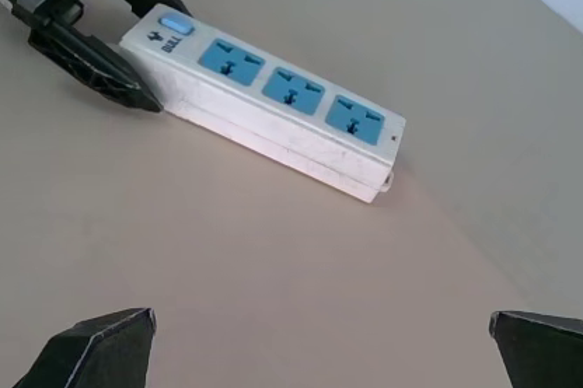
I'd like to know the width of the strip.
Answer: 6.2cm
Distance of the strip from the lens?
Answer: 34.1cm
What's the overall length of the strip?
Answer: 17.4cm
